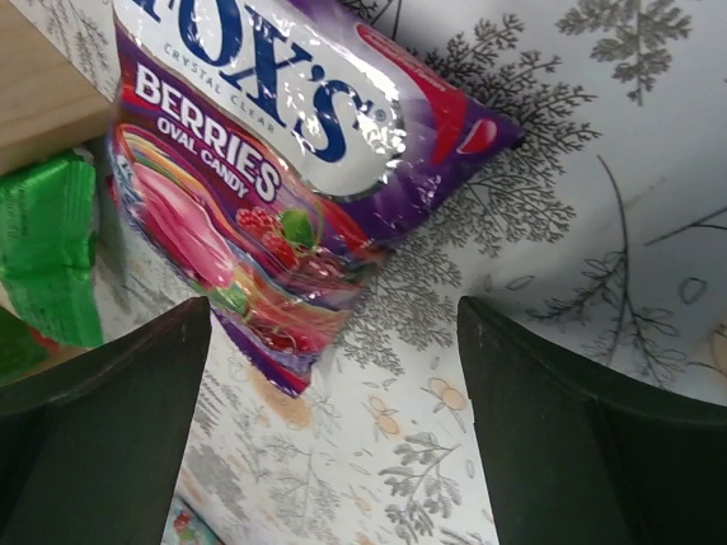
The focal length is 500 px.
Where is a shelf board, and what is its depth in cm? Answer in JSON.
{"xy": [10, 103], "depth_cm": 20.8}
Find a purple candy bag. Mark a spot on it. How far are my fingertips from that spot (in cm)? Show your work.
Where the fingertips would meet: pixel (332, 310), depth: about 14.9 cm
Purple candy bag: pixel (284, 144), depth: about 12.5 cm
Forward = object depth - fingertip depth = 12.5 - 14.9 = -2.4 cm
Right of the fingertips: about -1.2 cm
Down from the fingertips: about -4.5 cm
Straight-line distance = sqrt(forward^2 + right^2 + down^2) = sqrt((-2.4)^2 + (-1.2)^2 + (-4.5)^2) = 5.2 cm
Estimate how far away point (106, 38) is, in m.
0.202
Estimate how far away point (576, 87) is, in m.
0.102
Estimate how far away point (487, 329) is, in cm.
12.0
